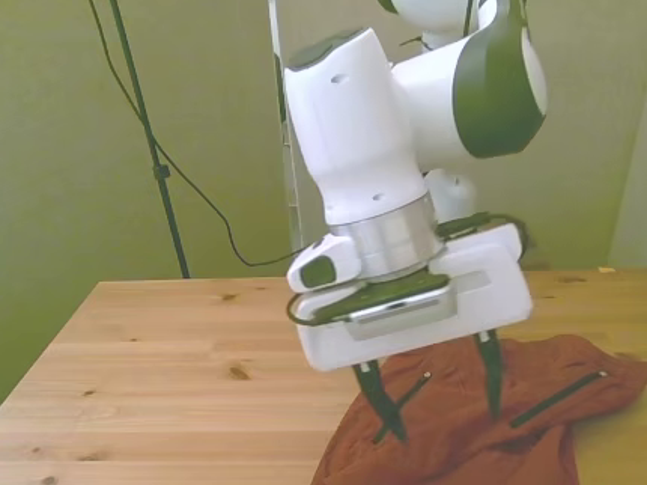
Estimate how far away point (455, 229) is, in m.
0.478
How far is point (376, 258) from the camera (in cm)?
45.7
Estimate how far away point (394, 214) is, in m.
0.445
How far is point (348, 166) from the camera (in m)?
0.433
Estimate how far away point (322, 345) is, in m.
0.521
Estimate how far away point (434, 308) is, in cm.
49.4
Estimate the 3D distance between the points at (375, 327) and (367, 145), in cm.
15.5
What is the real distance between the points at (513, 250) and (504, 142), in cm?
8.5
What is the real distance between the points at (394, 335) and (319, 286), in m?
0.078
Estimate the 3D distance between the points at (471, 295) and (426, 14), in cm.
33.1
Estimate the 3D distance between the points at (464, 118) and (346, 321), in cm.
18.9
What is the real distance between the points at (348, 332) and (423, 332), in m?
0.064
